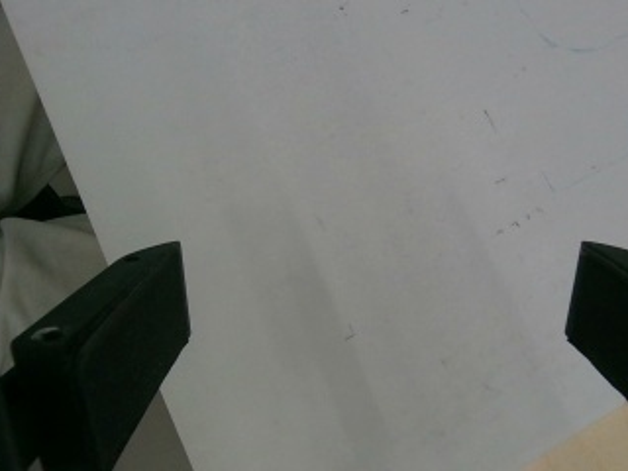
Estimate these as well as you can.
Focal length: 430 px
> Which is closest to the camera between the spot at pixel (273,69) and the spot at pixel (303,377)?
It looks like the spot at pixel (303,377) is nearer.
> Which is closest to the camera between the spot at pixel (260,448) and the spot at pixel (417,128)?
It looks like the spot at pixel (260,448) is nearer.
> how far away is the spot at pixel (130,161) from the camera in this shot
Roughly 24.8 cm from the viewpoint.
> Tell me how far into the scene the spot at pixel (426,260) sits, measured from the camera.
About 24.0 cm from the camera.
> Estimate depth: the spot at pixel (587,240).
About 24.5 cm.
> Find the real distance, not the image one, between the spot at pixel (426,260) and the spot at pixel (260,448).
The distance is about 13.4 cm.
